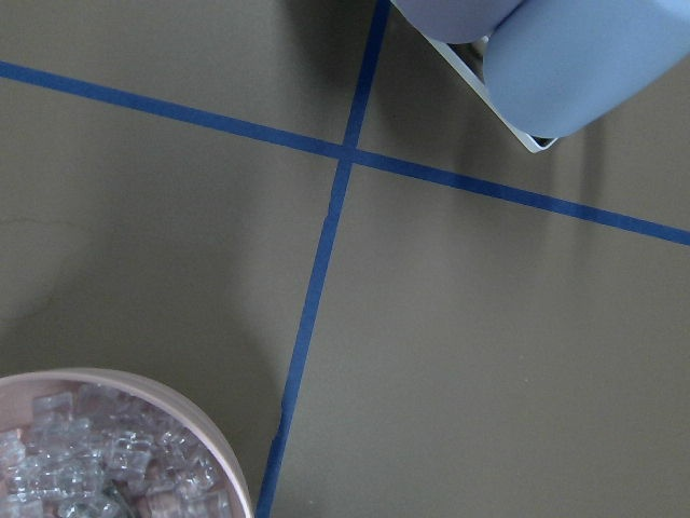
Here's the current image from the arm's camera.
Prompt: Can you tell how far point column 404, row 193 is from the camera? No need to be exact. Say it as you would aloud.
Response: Three hundred fifty millimetres.

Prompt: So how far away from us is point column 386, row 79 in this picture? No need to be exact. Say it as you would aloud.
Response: Three hundred forty-four millimetres.

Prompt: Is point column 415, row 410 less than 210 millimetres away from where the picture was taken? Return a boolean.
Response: False

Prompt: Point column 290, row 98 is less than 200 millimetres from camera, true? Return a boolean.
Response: False

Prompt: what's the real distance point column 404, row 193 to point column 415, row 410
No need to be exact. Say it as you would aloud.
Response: One hundred fifty-five millimetres.

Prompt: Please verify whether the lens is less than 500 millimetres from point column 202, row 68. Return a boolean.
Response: True

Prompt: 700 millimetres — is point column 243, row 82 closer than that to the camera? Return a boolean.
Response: True

